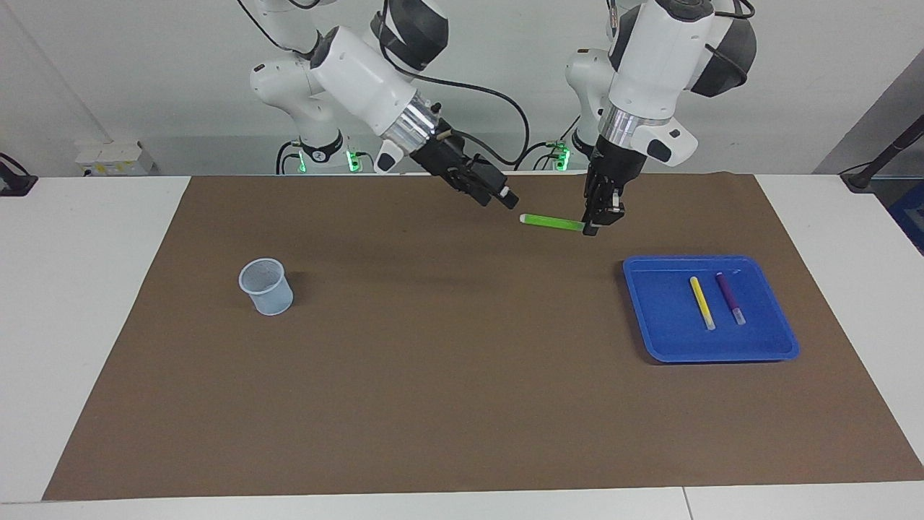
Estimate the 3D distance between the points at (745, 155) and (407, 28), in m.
2.063
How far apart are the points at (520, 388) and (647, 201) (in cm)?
63.9
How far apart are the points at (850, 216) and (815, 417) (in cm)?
63.4
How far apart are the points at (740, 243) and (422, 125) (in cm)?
92.5
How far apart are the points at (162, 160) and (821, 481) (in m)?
2.425
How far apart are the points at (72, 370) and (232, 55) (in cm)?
117.2
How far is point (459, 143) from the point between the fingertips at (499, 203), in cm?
13.0
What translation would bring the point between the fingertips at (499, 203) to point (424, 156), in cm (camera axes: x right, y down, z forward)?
-11.7, -5.6, -8.7
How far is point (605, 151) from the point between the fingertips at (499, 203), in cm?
18.4
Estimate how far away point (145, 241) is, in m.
1.086
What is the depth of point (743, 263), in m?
1.066
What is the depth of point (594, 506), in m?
0.773
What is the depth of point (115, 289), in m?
1.008
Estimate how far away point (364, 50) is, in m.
0.571
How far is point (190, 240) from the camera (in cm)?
109.6
